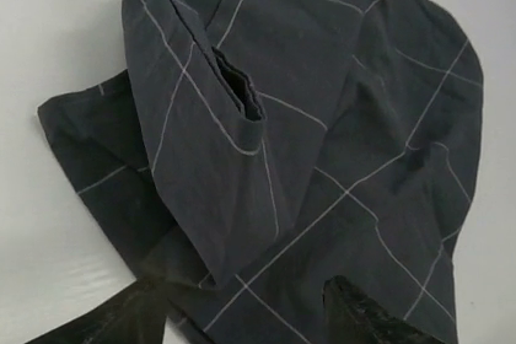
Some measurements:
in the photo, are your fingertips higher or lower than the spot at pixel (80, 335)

Higher.

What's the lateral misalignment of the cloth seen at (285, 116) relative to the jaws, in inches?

Right: 0.8in.

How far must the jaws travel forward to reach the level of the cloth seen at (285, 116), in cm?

~15.8cm.

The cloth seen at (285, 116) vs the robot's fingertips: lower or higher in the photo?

Higher.

